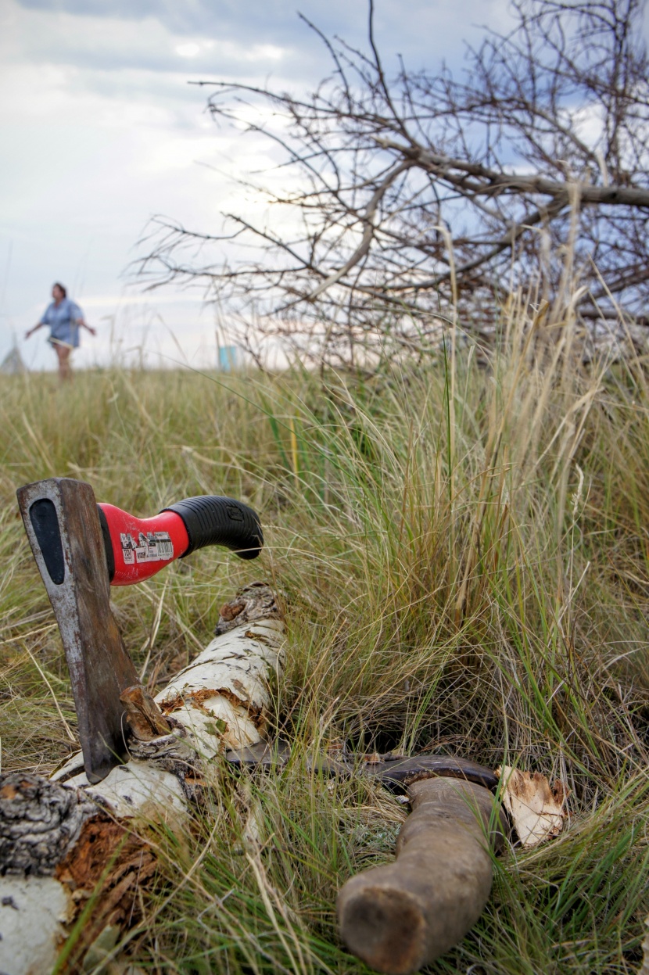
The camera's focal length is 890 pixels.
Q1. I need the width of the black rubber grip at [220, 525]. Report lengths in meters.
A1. 0.036 m.

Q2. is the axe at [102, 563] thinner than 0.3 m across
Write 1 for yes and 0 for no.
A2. 1

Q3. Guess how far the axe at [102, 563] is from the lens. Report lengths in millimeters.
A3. 532 mm.

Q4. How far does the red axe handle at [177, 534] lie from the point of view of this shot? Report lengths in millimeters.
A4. 594 mm.

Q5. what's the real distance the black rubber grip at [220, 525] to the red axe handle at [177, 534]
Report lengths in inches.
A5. 2.1 in.

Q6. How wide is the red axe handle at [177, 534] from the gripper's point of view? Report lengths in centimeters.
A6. 3.6 cm.

